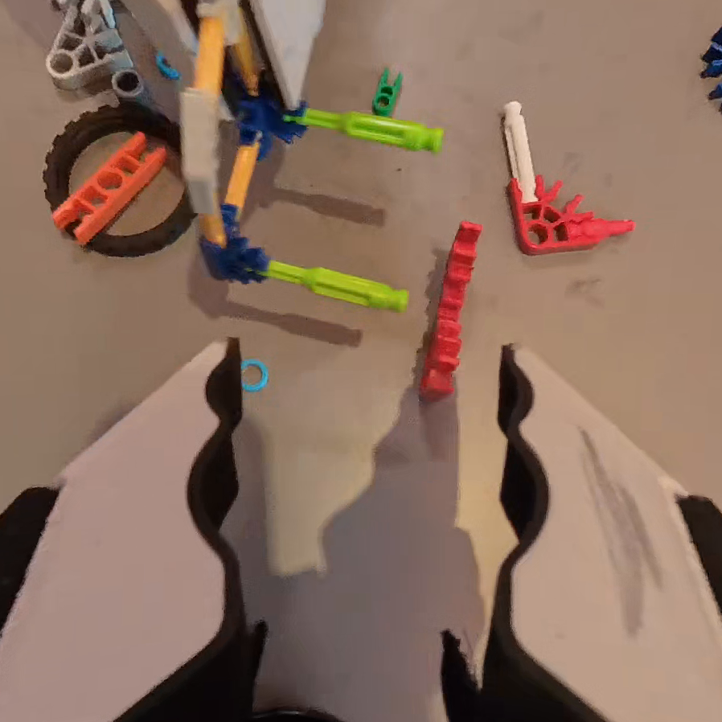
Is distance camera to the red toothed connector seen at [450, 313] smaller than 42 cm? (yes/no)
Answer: yes
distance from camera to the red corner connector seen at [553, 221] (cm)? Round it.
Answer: 20 cm or so.
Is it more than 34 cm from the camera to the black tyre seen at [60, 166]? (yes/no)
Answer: no
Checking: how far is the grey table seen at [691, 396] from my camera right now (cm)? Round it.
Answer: Roughly 20 cm.
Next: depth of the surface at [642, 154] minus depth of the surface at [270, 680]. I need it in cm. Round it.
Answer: 4 cm behind.
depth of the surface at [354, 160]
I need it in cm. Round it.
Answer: Around 21 cm.
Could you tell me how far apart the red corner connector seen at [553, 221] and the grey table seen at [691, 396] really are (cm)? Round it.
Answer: About 7 cm.
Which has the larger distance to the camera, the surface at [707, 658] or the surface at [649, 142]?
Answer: I'd go with the surface at [649, 142].
